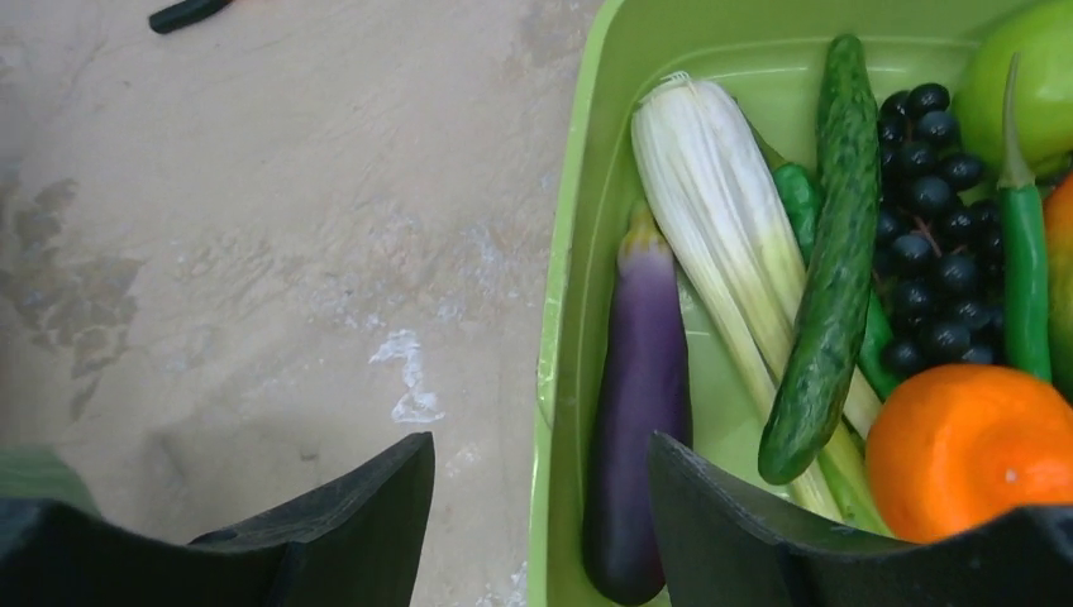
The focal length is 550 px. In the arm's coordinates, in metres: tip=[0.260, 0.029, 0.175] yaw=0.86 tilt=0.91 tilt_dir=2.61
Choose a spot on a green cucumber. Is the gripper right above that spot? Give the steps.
Green cucumber: at (833, 312)
Going straight down, the gripper lands at: (594, 422)
Gap right in the picture ≈ 0.106 m
Gap up in the picture ≈ 0.048 m
Picture right, in the arm's axes = (cos(yaw), sin(yaw)) = (cos(0.86), sin(0.86)) = (0.652, 0.758)
Picture up, in the arm's axes = (-sin(yaw), cos(yaw)) = (-0.758, 0.652)
Move = gap right * picture right + gap up * picture up = 0.106 * (0.652, 0.758) + 0.048 * (-0.758, 0.652) = (0.033, 0.112) m
Goal = tip + move = (0.260, 0.029) + (0.033, 0.112) = (0.293, 0.141) m
Length of the move = sqrt(0.033^2 + 0.112^2) = 0.117 m
Lined up (within 0.02 m)? 0.117 >= 0.02, so no
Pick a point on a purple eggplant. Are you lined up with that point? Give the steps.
Purple eggplant: at (642, 405)
Going straight down, the gripper lands at: (594, 422)
Gap right in the picture ≈ 0.024 m
Gap up in the picture ≈ 0.009 m
Picture right, in the arm's axes = (cos(yaw), sin(yaw)) = (cos(0.86), sin(0.86)) = (0.652, 0.758)
Picture up, in the arm's axes = (-sin(yaw), cos(yaw)) = (-0.758, 0.652)
Move = gap right * picture right + gap up * picture up = 0.024 * (0.652, 0.758) + 0.009 * (-0.758, 0.652) = (0.009, 0.024) m
Goal = tip + move = (0.260, 0.029) + (0.009, 0.024) = (0.269, 0.053) m
Length of the move = sqrt(0.009^2 + 0.024^2) = 0.026 m
Lined up (within 0.02 m)? 0.026 >= 0.02, so no
